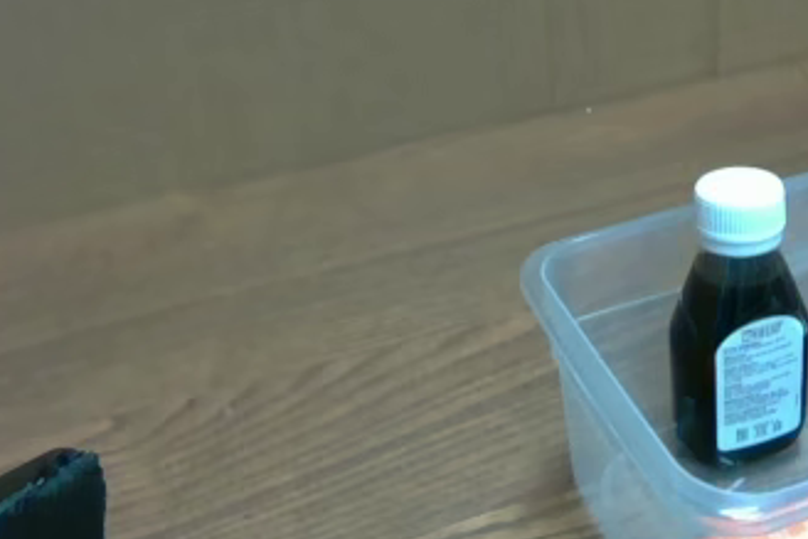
<question>Follow the gripper's pointing line: does it get within 5 centimeters of the white cap? Reply YES or NO.</question>
<answer>NO.</answer>
<question>How far away along the pointing direction is the white cap from the gripper fingertips?</question>
<answer>17.3 centimeters.</answer>
